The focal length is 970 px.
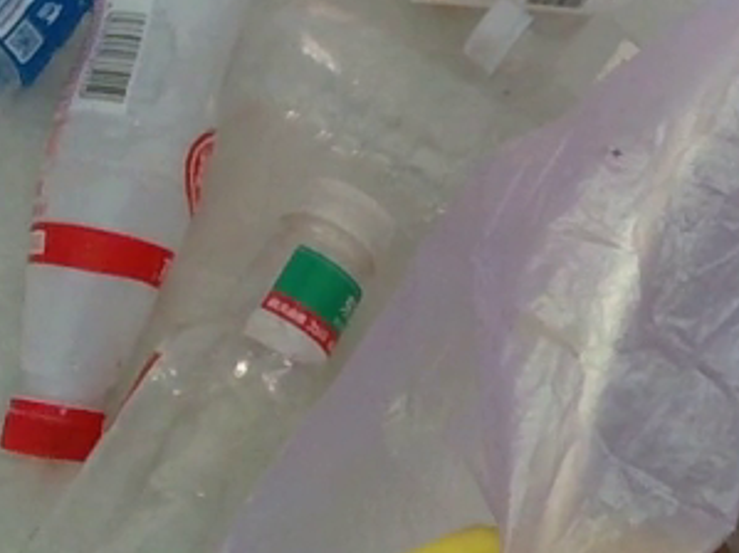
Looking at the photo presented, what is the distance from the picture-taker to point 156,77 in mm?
348

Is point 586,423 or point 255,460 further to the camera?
point 255,460

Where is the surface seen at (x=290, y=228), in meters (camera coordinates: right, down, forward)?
(-0.029, -0.019, 0.382)

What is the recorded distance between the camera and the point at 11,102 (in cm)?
39.1

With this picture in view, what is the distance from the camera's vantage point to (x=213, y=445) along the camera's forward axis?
371 millimetres

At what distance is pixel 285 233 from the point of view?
15.17 inches

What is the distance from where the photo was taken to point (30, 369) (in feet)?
1.13

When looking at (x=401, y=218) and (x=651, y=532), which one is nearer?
(x=651, y=532)

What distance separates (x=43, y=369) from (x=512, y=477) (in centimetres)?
29.1

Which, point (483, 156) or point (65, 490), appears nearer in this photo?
point (65, 490)

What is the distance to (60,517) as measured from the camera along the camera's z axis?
356 mm

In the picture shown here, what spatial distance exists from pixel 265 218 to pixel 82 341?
90 millimetres

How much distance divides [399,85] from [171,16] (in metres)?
0.11

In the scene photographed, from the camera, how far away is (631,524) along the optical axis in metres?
0.07

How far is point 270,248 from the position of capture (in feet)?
1.29

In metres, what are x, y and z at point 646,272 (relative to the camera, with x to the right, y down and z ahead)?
(0.023, 0.000, 0.079)

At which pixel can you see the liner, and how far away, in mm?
[663, 287], 79 mm
